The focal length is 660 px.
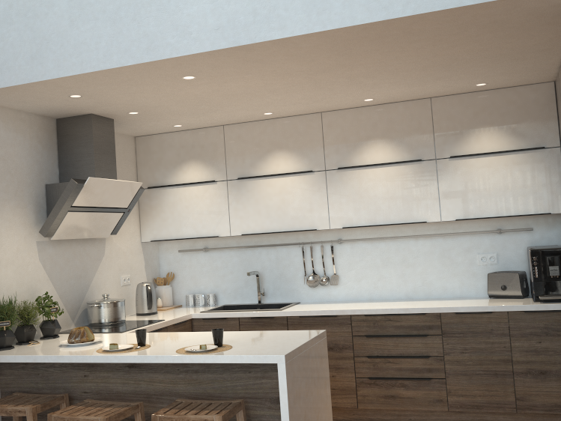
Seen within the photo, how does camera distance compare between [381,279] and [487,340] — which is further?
[381,279]

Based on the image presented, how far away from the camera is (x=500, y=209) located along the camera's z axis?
16.1ft

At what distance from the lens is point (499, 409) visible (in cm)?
465

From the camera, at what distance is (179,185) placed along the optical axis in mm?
5765

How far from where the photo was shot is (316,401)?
3691 millimetres

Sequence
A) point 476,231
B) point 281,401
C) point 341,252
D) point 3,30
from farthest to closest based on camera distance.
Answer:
point 341,252, point 476,231, point 3,30, point 281,401

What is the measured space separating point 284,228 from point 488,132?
5.69 ft

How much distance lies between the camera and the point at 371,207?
17.1 ft

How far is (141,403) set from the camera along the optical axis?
350 cm

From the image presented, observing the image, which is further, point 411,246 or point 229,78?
point 411,246

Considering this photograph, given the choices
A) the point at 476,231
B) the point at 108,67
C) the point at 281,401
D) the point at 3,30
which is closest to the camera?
the point at 281,401

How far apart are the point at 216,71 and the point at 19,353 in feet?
6.55

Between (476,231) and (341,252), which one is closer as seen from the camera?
(476,231)

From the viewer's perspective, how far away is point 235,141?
18.3ft

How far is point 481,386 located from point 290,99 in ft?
7.91

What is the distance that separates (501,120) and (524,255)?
105 cm

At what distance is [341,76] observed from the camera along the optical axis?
417 cm

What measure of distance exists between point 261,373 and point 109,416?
795mm

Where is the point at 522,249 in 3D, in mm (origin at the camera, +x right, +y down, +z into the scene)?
(1848, 299, 5167)

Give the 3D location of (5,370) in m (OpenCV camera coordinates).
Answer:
(-1.69, 0.98, 4.04)

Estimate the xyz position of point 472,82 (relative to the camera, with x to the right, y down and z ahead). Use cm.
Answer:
(133, -89, 467)

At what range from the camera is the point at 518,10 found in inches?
123

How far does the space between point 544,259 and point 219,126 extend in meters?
2.75
